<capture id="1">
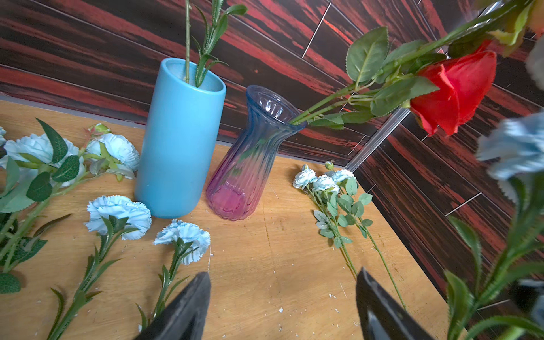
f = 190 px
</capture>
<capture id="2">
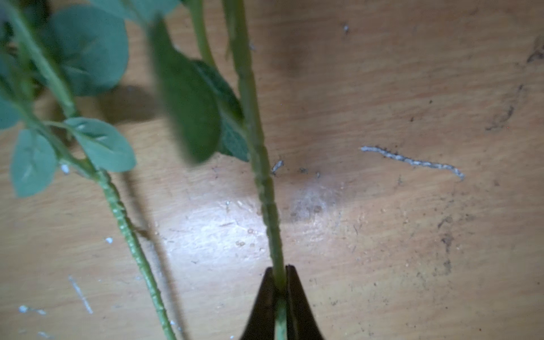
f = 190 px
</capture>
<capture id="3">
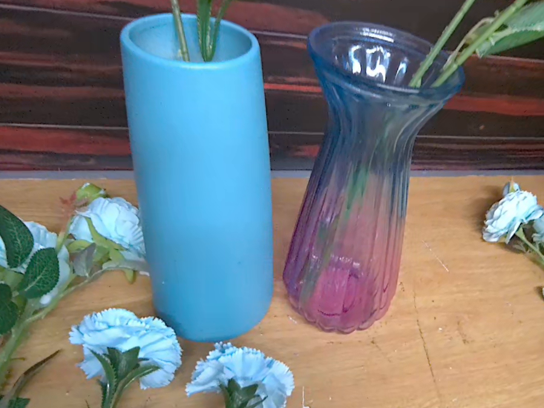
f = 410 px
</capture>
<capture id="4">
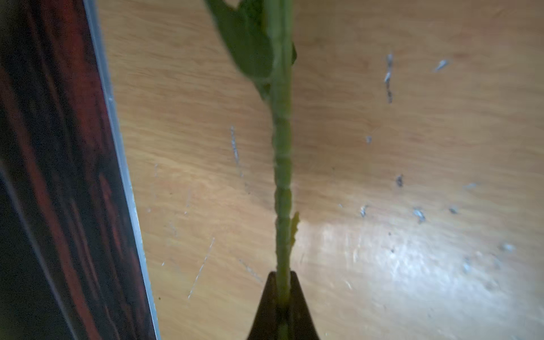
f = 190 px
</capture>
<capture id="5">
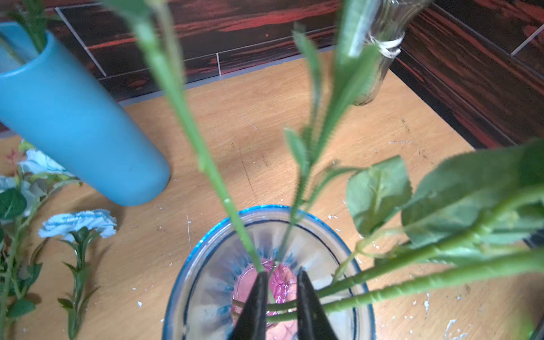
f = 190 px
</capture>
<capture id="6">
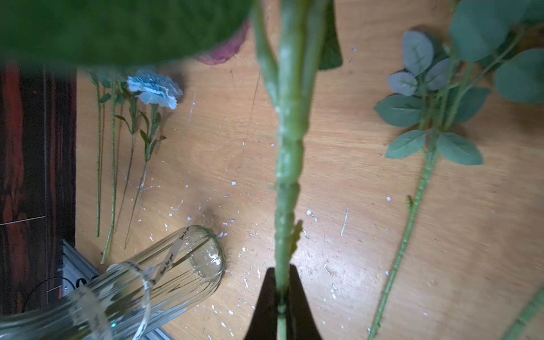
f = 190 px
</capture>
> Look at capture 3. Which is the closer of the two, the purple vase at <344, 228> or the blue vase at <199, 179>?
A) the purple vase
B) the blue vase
B) the blue vase
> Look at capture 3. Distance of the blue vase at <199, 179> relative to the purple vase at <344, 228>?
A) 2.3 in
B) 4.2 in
B) 4.2 in
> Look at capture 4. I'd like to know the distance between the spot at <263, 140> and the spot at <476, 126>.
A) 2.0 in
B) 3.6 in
B) 3.6 in
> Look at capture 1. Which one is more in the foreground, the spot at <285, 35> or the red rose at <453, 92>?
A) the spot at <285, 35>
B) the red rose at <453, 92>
B) the red rose at <453, 92>
